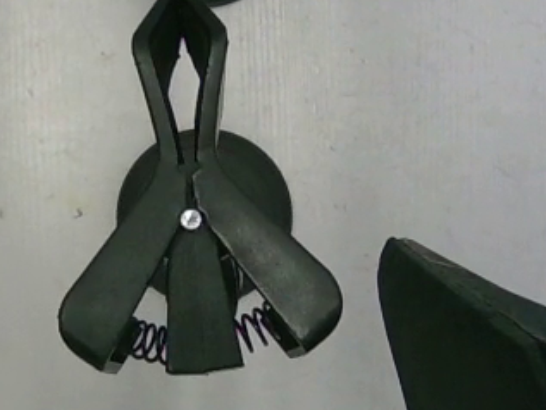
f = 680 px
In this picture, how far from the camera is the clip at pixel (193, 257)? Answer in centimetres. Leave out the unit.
12.6

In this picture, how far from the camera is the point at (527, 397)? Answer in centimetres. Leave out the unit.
9.2

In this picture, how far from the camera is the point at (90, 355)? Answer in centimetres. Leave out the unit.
11.7

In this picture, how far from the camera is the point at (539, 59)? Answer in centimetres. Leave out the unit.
44.8

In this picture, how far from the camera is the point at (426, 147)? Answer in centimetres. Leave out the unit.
44.3

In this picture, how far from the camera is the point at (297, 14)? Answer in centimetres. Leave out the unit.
43.2

